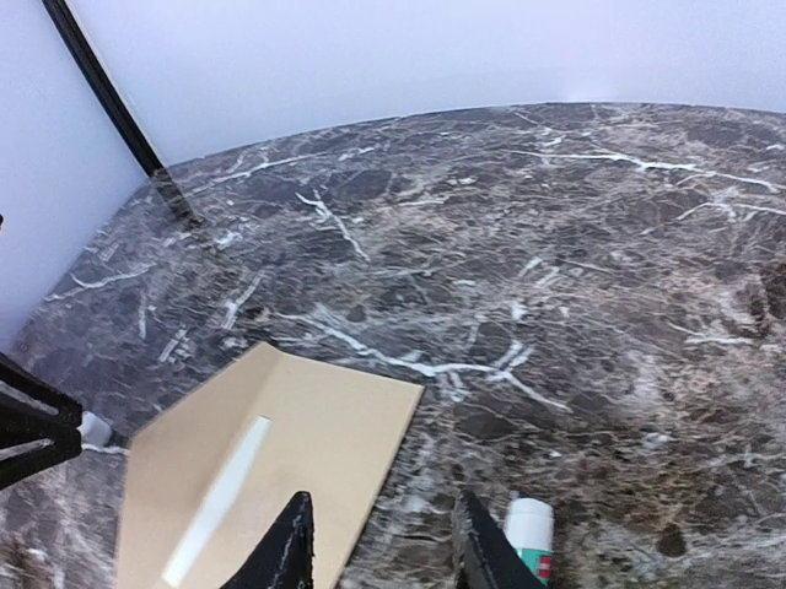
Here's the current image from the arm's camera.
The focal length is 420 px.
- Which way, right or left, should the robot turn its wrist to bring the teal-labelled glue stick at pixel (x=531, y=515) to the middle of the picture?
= right
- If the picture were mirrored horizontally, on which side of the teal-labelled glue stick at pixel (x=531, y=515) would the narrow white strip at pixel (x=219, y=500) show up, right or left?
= right
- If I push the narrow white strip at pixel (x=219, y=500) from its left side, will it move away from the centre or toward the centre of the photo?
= toward the centre
